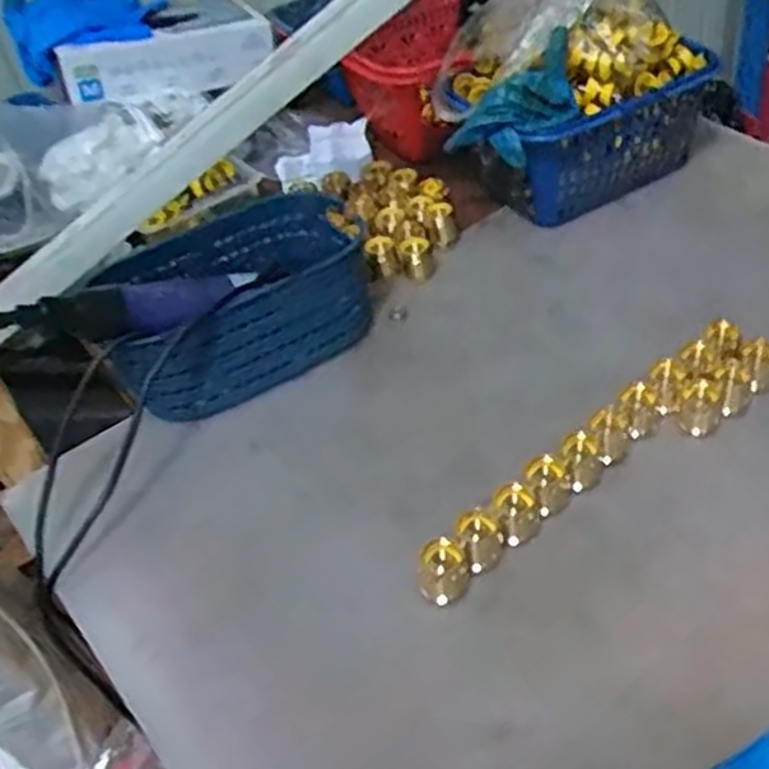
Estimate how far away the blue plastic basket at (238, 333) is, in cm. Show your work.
Endpoints: (111, 362), (361, 253)
True size: about 23.0 cm
Size in pixels = sqrt((361 - 111)^2 + (362 - 253)^2) = 273 px
Focal length: about 880 px
Depth = focal length * true size / size in pixels = 880 * 23.0 / 273 = 74.1 cm
